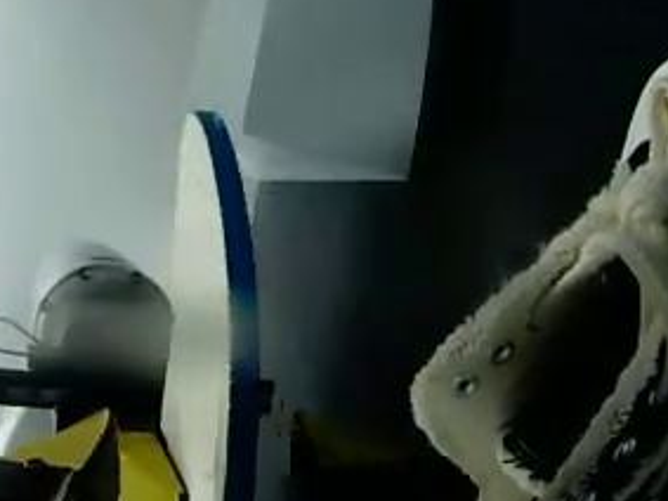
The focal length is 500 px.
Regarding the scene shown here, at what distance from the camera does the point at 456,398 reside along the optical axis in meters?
0.174

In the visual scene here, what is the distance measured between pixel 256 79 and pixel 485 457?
27.4 centimetres

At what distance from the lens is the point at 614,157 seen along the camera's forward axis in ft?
0.719

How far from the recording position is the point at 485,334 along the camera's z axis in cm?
16.6

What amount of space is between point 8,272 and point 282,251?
116.0 centimetres

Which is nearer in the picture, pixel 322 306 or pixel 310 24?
pixel 310 24

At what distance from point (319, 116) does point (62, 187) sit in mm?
1303

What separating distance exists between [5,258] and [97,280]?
1334mm

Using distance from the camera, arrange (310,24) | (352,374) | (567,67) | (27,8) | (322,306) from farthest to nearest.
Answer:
(27,8) → (322,306) → (352,374) → (310,24) → (567,67)

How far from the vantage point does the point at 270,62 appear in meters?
0.332

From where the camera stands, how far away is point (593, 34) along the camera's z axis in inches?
9.13

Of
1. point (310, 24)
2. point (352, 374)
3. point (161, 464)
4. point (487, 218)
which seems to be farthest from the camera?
point (352, 374)

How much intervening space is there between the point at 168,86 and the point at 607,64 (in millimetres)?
1490

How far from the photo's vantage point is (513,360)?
17.0cm

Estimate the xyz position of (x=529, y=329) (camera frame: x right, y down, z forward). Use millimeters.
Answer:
(70, 27, 165)

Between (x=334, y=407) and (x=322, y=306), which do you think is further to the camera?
(x=322, y=306)

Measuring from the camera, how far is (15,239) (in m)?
1.309

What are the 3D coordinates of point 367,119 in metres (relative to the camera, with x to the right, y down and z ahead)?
(0.027, -0.098, 0.371)

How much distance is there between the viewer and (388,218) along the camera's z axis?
411mm

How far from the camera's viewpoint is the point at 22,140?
1296 millimetres

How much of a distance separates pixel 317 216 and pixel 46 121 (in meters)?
1.217

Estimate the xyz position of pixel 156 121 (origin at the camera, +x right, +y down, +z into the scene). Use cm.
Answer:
(-55.1, -41.4, 147.6)

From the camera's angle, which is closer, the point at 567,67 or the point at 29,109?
the point at 567,67
